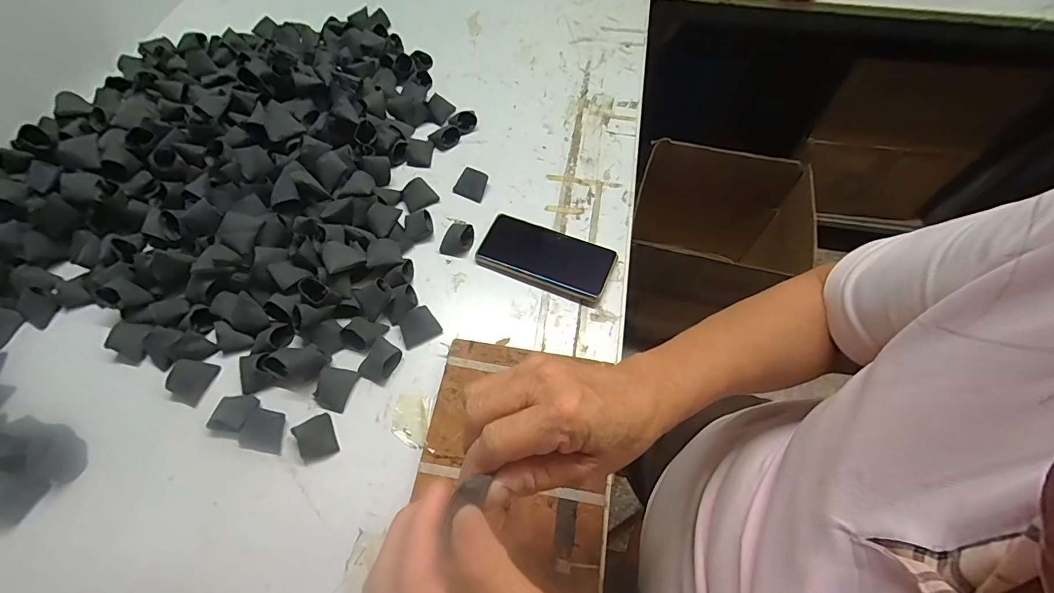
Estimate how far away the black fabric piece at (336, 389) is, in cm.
46.2
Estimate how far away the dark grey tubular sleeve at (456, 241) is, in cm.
55.1
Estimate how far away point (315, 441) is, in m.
0.432
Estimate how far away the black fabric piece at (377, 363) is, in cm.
47.3
